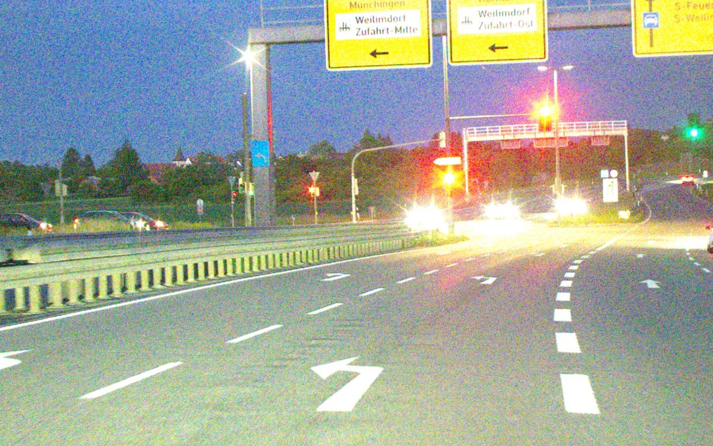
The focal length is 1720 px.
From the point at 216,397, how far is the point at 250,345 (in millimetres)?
5843

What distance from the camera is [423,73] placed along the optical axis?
4865 centimetres

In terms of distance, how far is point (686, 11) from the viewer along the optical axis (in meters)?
47.5

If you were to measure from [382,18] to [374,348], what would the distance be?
2952 cm

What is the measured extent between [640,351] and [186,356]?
559cm

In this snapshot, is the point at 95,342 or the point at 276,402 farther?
the point at 95,342

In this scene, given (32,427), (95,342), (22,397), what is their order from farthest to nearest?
(95,342), (22,397), (32,427)

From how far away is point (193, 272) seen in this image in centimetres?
3599

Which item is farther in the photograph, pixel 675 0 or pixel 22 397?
pixel 675 0

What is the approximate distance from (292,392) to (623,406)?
2855mm

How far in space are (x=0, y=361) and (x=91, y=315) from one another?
897cm

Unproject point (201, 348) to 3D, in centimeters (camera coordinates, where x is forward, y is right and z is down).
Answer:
(1979, -178, 143)

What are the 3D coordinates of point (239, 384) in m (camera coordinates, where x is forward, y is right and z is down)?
(15.76, -1.07, 1.46)

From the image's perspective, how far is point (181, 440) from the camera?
38.5ft

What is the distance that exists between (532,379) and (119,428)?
5.49 metres

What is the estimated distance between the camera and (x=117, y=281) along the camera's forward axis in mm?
29808

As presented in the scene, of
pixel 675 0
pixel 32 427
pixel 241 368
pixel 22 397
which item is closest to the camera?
pixel 32 427

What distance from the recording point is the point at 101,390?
14949 mm

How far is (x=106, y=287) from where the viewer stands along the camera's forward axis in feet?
95.3

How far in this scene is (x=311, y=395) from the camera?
1477cm

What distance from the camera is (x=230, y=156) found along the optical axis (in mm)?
49311

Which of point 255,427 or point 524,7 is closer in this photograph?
point 255,427

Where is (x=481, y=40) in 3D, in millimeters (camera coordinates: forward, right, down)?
(48351, 3483, -5068)
